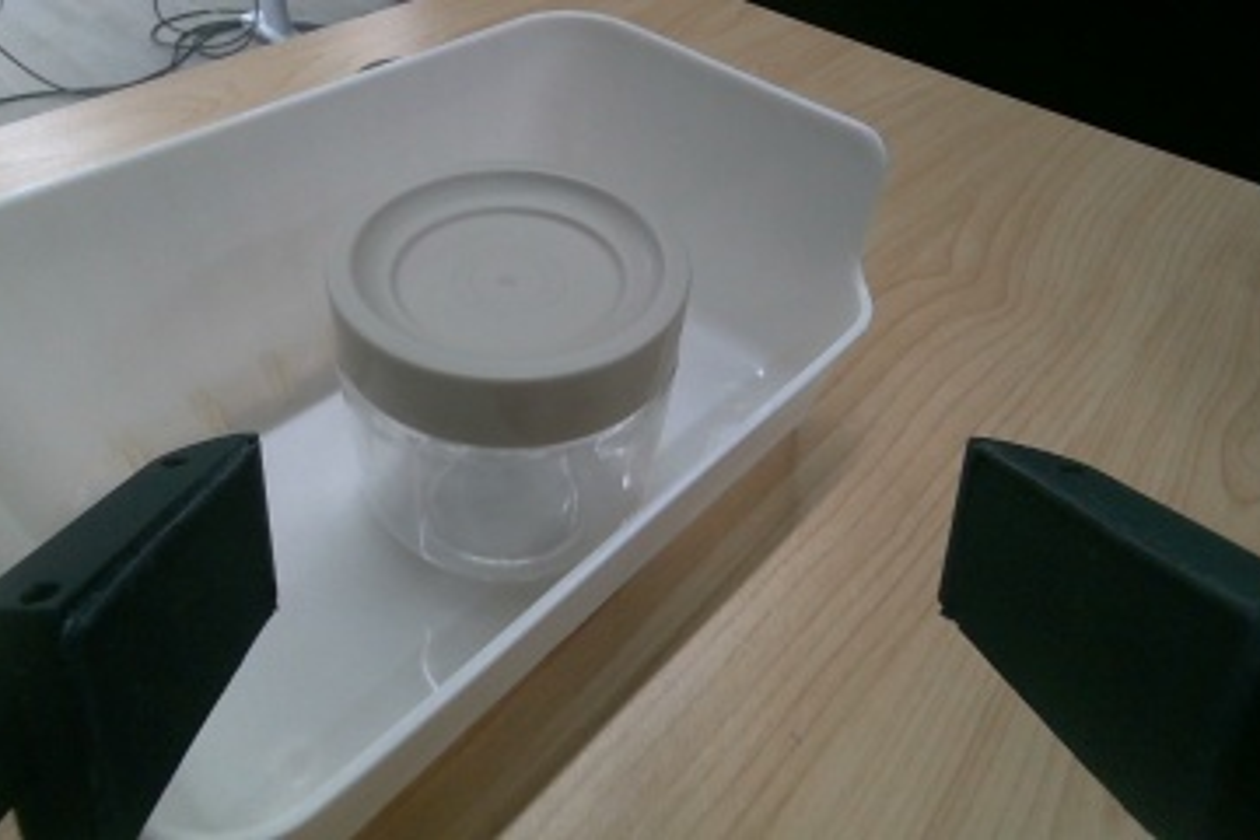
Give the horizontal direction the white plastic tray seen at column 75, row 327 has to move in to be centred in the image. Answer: Right.
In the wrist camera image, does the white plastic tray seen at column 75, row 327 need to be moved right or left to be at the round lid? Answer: Right.
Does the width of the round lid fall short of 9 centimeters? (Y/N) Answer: Y.
